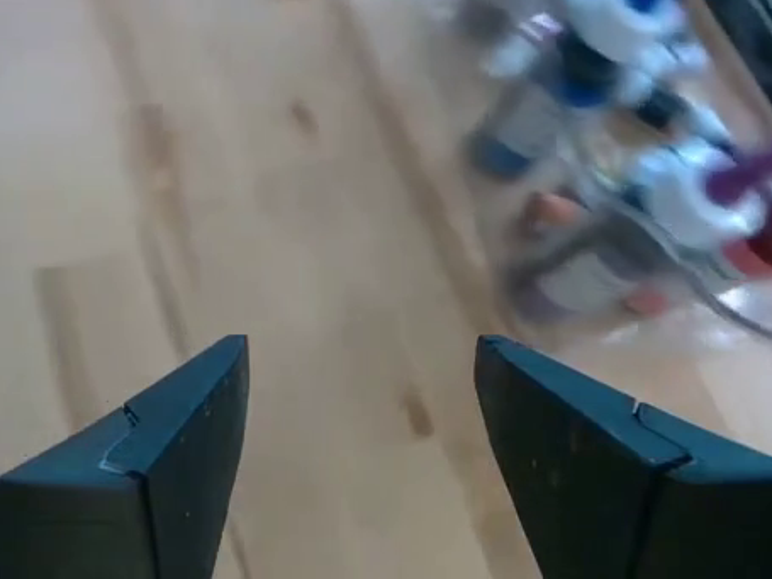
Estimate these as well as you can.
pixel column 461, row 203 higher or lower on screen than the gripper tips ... Higher
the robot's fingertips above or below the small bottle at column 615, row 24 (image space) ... Below
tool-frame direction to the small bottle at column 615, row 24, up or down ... Up
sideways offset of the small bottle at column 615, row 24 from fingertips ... Right by 9 cm
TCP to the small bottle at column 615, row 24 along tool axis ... 10 cm
